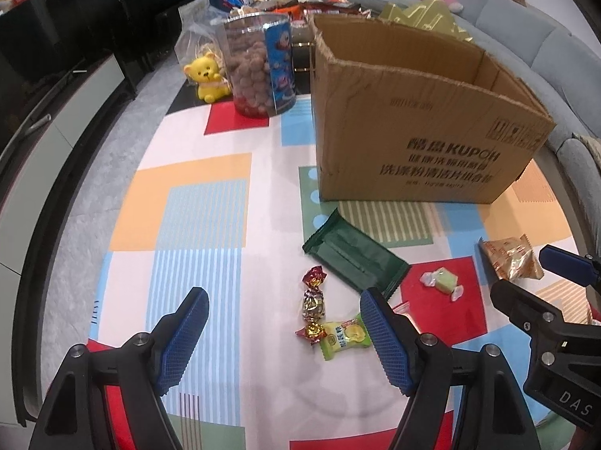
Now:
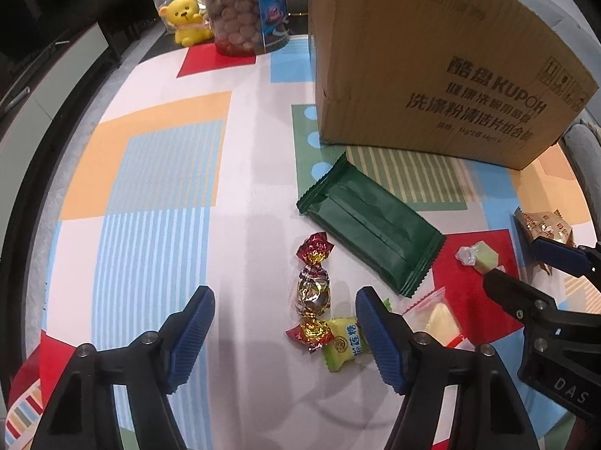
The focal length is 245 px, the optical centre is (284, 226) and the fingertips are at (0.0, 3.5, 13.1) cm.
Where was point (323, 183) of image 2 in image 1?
[321, 232]
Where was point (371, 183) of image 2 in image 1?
[354, 230]
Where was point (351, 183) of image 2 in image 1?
[340, 230]
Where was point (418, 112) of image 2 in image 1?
[389, 176]
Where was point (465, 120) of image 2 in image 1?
[428, 176]
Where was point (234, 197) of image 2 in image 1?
[258, 240]
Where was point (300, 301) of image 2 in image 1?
[304, 311]
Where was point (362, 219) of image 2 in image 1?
[347, 256]
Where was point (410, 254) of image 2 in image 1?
[381, 280]
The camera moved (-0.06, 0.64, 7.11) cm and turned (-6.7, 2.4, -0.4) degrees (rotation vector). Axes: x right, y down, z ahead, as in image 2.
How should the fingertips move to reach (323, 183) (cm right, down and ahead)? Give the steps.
Match in image 1: (321, 232)
Lens distortion: small
Corrected for the turn = (321, 232) rotated by (6.7, -2.4, 0.4) degrees = (311, 204)
Parallax in y = 204 - 183 = 21 px
Pixels from centre = 204 - 226 = -22 px
Depth = (focal length * move down - pixels from centre * move ahead) / parallax = (245 * 0.64 - (-22) * 7.11) / 21 = (156.8 - (-156.42)) / 21 = 313.22 / 21 = 14.9 cm
Right of the camera = (x - centre x) * depth / focal length = (323 - 284) * 14.9 / 245 = 2.4 cm
Down from the camera = (y - centre y) * depth / focal length = (183 - 226) * 14.9 / 245 = -2.6 cm
Offset = (right, down, depth) - fingertips = (2.4, -2.6, 14.9) - (0.0, 3.5, 13.1) = (2.4, -6.1, 1.8) cm
Would closing now pinch that exact spot? no
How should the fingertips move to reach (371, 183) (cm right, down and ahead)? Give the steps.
Match in image 1: (354, 230)
Lens distortion: small
Corrected for the turn = (354, 230) rotated by (6.7, -2.4, 0.4) degrees = (343, 202)
Parallax in x = 343 - 371 = -28 px
Pixels from centre = 343 - 284 = 59 px
Depth = (focal length * move right - pixels from centre * move ahead) / parallax = (245 * (-0.06) - 59 * 7.11) / (-28) = (-14.7 - 419.49) / (-28) = -434.19 / (-28) = 15.5 cm
Right of the camera ≈ 5.8 cm
Down from the camera ≈ -2.9 cm
Offset = (right, down, depth) - fingertips = (5.8, -2.9, 15.5) - (0.0, 3.5, 13.1) = (5.8, -6.4, 2.4) cm
Would closing now pinch that exact spot? no
